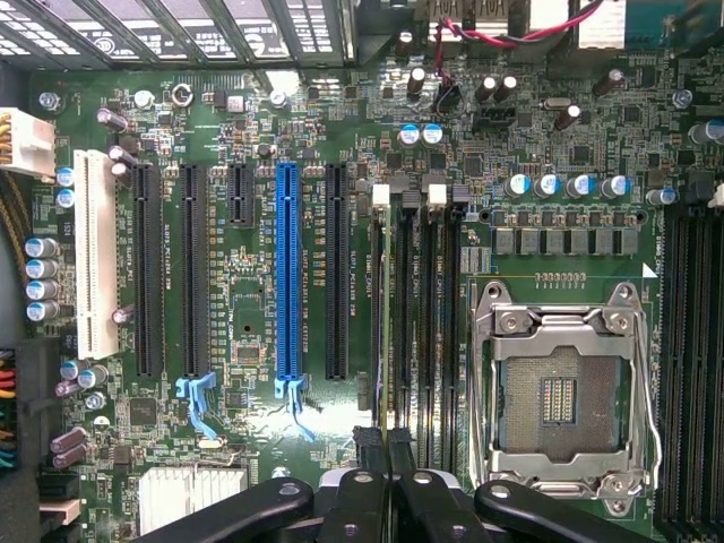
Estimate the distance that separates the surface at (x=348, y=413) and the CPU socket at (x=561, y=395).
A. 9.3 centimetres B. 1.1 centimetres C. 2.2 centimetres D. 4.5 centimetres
A.
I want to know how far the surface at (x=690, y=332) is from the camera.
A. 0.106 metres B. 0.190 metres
B.
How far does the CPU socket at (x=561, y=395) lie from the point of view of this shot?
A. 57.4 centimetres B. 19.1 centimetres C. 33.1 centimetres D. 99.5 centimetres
B.
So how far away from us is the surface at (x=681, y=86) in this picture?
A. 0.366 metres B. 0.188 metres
B.
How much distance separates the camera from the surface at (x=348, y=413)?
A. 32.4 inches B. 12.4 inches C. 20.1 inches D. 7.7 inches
D.
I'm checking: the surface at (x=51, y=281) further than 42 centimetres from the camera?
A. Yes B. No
B.
